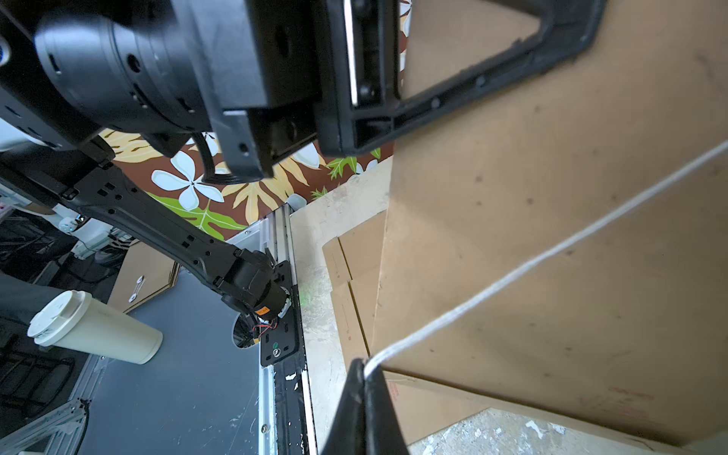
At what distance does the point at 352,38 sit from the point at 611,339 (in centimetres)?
18.3

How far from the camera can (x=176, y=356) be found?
21.05 inches

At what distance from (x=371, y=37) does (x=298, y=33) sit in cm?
2.2

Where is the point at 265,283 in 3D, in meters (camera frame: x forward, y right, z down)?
(0.426, -0.162, 0.088)

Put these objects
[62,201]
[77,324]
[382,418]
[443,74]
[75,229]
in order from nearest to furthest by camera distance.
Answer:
[382,418] → [443,74] → [62,201] → [77,324] → [75,229]

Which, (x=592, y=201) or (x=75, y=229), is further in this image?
(x=75, y=229)

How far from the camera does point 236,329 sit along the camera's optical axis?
0.51m

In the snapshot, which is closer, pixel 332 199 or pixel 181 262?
pixel 181 262

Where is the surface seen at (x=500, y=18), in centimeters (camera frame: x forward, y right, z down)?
(7.6, 4.1, -5.8)

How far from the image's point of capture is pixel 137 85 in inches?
3.85

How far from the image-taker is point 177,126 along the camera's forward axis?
108mm

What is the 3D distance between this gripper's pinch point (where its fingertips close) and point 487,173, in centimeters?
8.7

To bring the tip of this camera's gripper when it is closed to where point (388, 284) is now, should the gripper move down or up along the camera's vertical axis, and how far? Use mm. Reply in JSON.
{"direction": "up", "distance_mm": 18}

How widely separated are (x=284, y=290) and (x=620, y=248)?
19.41 inches

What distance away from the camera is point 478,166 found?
10.3 centimetres

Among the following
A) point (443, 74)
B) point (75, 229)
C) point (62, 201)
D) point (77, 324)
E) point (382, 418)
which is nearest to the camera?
point (382, 418)

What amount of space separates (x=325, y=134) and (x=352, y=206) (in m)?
0.53

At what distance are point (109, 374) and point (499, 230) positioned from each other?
0.84 metres

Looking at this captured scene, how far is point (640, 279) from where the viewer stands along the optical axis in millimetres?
112

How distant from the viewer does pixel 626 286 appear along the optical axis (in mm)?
116

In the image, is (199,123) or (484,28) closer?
(484,28)

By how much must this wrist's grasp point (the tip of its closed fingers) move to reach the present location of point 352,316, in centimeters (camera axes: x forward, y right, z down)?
(34.1, -1.7, 9.1)

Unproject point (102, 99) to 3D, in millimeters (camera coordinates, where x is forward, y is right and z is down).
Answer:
(106, -108, -49)

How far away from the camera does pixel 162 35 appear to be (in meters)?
0.09

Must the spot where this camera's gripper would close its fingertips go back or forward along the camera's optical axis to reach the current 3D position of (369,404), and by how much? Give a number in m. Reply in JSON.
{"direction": "back", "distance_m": 0.024}

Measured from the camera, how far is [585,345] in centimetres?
14.2

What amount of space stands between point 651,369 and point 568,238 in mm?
103
